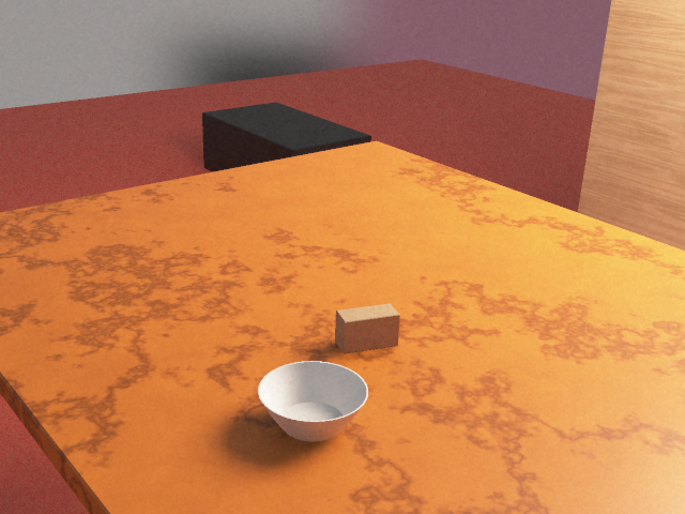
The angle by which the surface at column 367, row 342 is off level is 90 degrees.
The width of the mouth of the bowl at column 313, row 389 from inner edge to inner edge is 10 centimeters.
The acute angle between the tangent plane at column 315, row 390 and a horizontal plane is 57 degrees.
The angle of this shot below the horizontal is 24 degrees.
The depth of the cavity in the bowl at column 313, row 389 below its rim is 3 centimeters.
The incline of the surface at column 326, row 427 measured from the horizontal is 61 degrees.
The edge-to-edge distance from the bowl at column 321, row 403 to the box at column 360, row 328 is 8 centimeters.
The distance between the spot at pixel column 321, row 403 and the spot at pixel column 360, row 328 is 11 centimeters.
